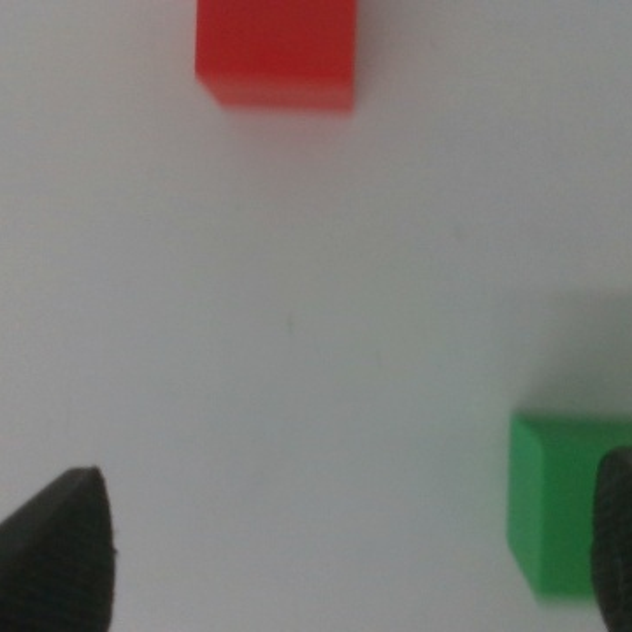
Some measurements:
Operator: In a left-right flipped copy of this image, is the green cube at (562, 445) to the left or right of the gripper?
Robot: Left.
Operator: If the green cube at (562, 445) were pushed sideways toward the image's middle, would it go right or left?
Robot: Left.
